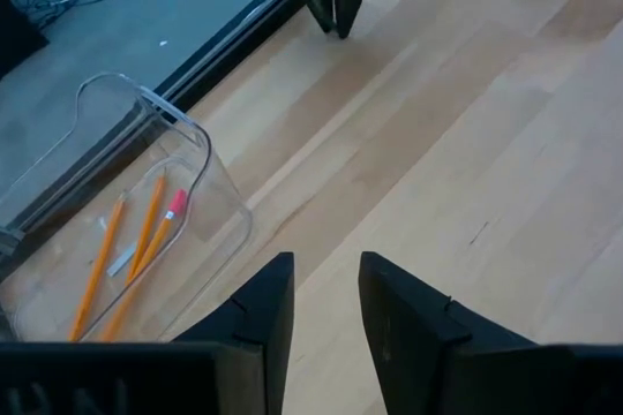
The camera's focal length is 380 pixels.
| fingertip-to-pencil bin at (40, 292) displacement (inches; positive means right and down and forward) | -10.2, 5.7, 8.7 |
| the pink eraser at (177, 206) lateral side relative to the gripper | left |
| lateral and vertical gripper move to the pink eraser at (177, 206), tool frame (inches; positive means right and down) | -4.8, 2.6 |
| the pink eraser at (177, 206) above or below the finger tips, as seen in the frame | above |
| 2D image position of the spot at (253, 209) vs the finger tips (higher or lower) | higher |
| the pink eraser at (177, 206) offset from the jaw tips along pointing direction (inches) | 9.7 |
